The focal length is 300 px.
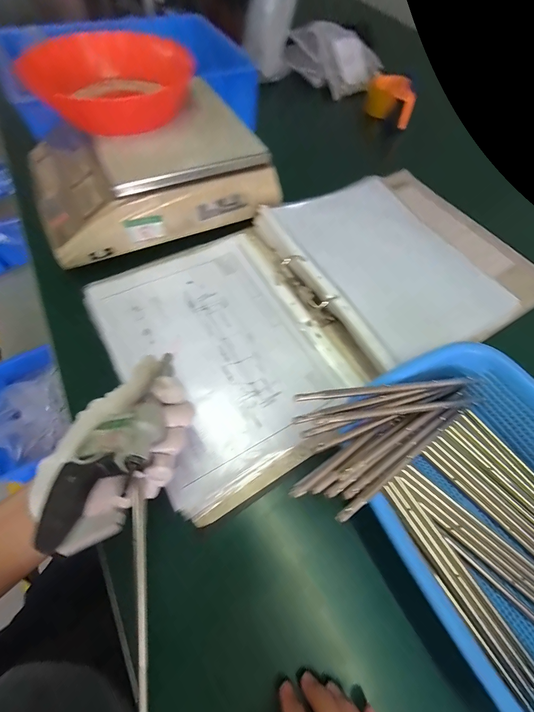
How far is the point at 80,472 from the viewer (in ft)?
0.629

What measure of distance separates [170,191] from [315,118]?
617 mm

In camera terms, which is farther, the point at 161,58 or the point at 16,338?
the point at 16,338

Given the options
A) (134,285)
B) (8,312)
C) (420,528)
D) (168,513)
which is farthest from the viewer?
(8,312)

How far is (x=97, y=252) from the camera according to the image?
1.302ft

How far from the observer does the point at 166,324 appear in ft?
1.241

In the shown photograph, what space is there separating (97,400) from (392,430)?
25.1 centimetres

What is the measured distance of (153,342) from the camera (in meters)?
0.363

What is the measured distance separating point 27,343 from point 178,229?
117.3 centimetres

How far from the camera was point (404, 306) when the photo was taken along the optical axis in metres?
0.444

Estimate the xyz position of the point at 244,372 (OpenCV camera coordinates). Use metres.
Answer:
(-0.026, 0.019, 0.355)

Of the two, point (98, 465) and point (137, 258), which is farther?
point (137, 258)

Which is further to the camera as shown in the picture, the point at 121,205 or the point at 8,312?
the point at 8,312

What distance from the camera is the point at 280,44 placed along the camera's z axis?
0.652 metres

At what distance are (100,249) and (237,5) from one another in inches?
44.83

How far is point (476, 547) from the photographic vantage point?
0.277 meters

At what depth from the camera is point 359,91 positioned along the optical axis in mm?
708

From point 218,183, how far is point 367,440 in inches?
14.50

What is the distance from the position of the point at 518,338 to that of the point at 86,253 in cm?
81.5

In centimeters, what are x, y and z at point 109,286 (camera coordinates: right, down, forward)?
(-21.2, -9.4, 40.3)

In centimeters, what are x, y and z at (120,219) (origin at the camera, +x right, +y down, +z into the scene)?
(-18.5, -17.2, 37.8)

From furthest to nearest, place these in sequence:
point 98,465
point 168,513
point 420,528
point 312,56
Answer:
point 312,56
point 168,513
point 420,528
point 98,465

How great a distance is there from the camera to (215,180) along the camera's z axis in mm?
397
